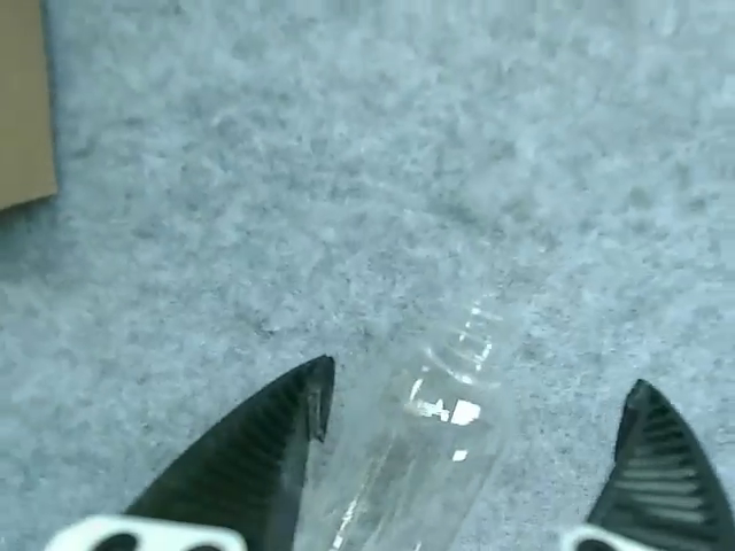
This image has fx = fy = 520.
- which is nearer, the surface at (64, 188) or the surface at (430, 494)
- the surface at (64, 188)
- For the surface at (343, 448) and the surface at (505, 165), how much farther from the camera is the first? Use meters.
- 0.023 meters
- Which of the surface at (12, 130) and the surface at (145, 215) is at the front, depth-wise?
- the surface at (12, 130)
